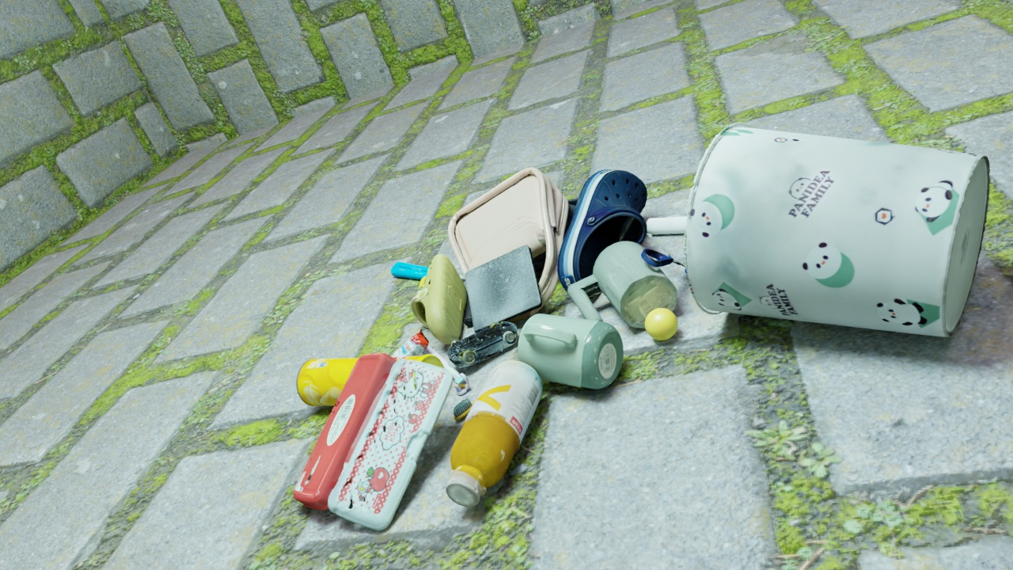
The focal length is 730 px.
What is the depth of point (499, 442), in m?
0.783
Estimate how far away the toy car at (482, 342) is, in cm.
101.2
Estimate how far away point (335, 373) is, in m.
0.961
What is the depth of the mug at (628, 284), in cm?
96.5
